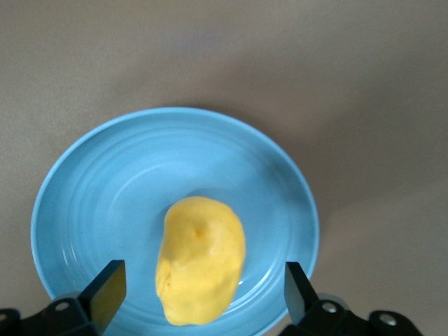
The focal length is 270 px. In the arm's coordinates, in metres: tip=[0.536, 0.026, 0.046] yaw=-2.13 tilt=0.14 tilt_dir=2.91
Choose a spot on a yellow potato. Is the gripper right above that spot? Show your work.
Yellow potato: pixel (203, 250)
Going straight down, the gripper lands at: (207, 267)
Offset right in the picture ≈ -0.003 m
Offset up in the picture ≈ 0.009 m
Picture right, in the arm's axes = (cos(yaw), sin(yaw)) = (cos(-2.13), sin(-2.13)) = (-0.531, -0.848)
Picture up, in the arm's axes = (-sin(yaw), cos(yaw)) = (0.848, -0.531)
Move = offset right · picture right + offset up · picture up = -0.003 · (-0.531, -0.848) + 0.009 · (0.848, -0.531) = (0.009, -0.002) m
Target = tip + move = (0.536, 0.026) + (0.009, -0.002) = (0.545, 0.024) m
Length of the move = √(0.009² + (-0.002)²) = 0.009 m
Lined up (within 0.02 m)? 0.009 < 0.02, so yes
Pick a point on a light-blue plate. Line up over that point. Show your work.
Light-blue plate: pixel (106, 195)
Going straight down, the gripper lands at: (207, 267)
Offset right in the picture ≈ -0.073 m
Offset up in the picture ≈ 0.031 m
Picture right, in the arm's axes = (cos(yaw), sin(yaw)) = (cos(-2.13), sin(-2.13)) = (-0.531, -0.848)
Picture up, in the arm's axes = (-sin(yaw), cos(yaw)) = (0.848, -0.531)
Move = offset right · picture right + offset up · picture up = -0.073 · (-0.531, -0.848) + 0.031 · (0.848, -0.531) = (0.065, 0.045) m
Target = tip + move = (0.536, 0.026) + (0.065, 0.045) = (0.601, 0.071) m
Length of the move = √(0.065² + 0.045²) = 0.079 m
Lined up before the move (within 0.02 m)? 0.079 ≥ 0.02, so no
